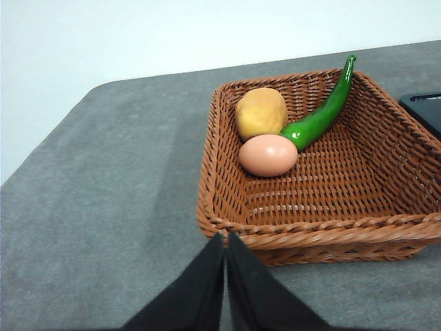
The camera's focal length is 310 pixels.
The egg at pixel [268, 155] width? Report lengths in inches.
2.3 inches.

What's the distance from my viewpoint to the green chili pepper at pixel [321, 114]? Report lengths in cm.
36.9 centimeters.

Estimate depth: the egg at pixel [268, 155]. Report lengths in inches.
12.0 inches.

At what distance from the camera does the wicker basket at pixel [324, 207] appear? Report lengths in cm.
28.7 centimeters.

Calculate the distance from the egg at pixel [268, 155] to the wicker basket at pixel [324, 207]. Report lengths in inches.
2.8 inches.

